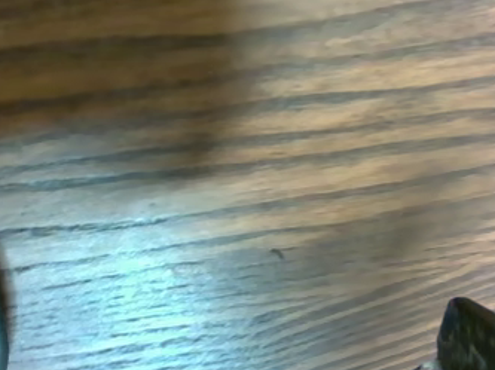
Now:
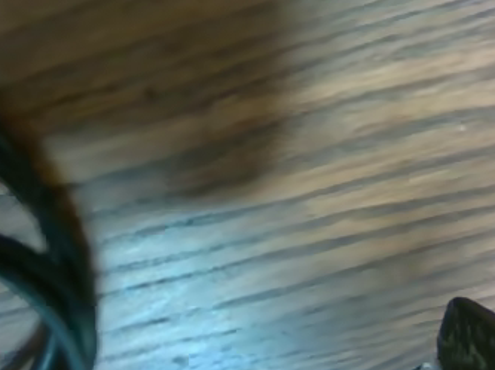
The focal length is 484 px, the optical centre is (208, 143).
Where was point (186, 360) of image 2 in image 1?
[282, 252]
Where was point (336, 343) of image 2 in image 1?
[423, 251]
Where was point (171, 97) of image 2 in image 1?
out of view
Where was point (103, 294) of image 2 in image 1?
[220, 167]
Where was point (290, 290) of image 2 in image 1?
[396, 187]
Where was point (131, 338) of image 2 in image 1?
[236, 220]
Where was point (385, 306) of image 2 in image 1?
[475, 217]
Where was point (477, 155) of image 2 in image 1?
out of view
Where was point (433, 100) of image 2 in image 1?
out of view
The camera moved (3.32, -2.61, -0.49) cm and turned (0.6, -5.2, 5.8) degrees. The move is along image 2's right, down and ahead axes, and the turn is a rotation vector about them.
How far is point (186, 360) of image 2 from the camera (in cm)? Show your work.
In image 1: (282, 252)
Lens distortion: small
Without the rotation = (282, 252) rotated by (-0.6, 5.2, -5.8) degrees = (339, 249)
Parallax in x = 339 - 186 = 153 px
Pixels from centre = 339 - 208 = 131 px
Depth = (focal length × move right - pixels from centre × move ahead) / parallax = (484 × 3.32 - 131 × (-0.49)) / 153 = (1606.88 - (-64.19)) / 153 = 1671.07 / 153 = 10.9 cm
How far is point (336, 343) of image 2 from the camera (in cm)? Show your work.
In image 1: (423, 251)
Lens distortion: small
Without the rotation = (423, 251) rotated by (-0.6, 5.2, -5.8) degrees = (489, 236)
Parallax in x = 489 - 336 = 153 px
Pixels from centre = 489 - 208 = 281 px
Depth = (focal length × move right - pixels from centre × move ahead) / parallax = (484 × 3.32 - 281 × (-0.49)) / 153 = (1606.88 - (-137.69)) / 153 = 1744.57 / 153 = 11.4 cm
